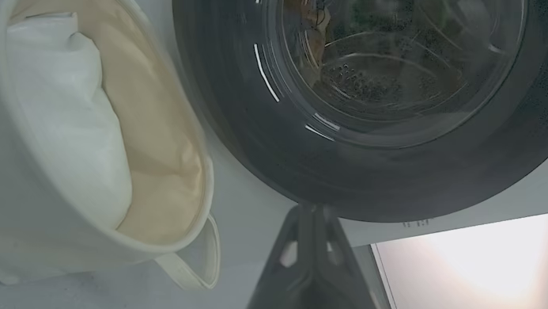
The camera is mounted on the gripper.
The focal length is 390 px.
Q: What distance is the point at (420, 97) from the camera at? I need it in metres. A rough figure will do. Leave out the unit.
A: 0.49
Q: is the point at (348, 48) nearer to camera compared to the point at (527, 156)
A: no
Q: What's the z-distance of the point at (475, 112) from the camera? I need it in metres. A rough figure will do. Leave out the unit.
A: 0.45
